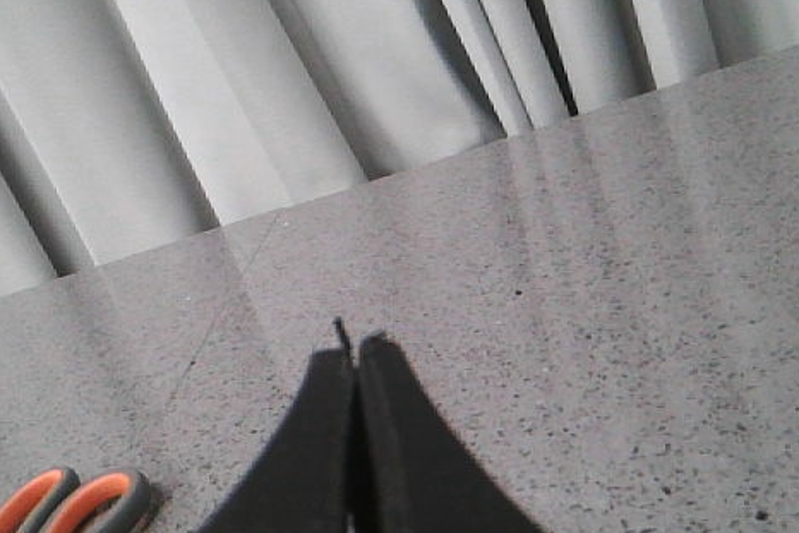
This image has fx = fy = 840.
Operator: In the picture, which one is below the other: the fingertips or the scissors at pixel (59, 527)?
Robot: In the picture, the scissors at pixel (59, 527) is below the fingertips.
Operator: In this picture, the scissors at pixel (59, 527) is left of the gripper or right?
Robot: Left, that's it.
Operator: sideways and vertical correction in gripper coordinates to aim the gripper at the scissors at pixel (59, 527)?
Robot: Move 11.7 cm to the left and 17.4 cm down.
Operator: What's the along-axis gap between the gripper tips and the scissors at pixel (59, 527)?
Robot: Close to 16.7 cm.
